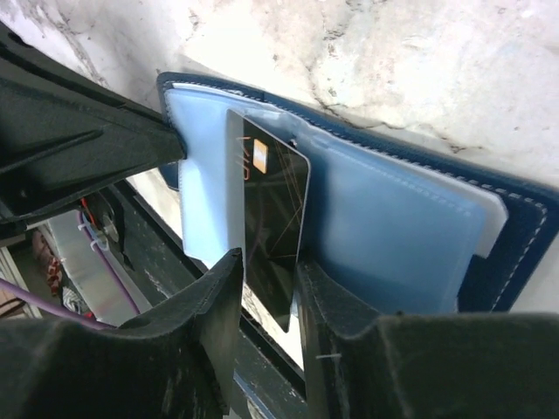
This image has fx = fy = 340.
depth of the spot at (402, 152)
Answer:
I'd estimate 10 cm.
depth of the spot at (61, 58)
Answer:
I'd estimate 28 cm.
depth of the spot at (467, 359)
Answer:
I'd estimate 3 cm.
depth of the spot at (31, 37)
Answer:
I'd estimate 31 cm.
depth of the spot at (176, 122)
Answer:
I'd estimate 16 cm.
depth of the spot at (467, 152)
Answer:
I'd estimate 9 cm.
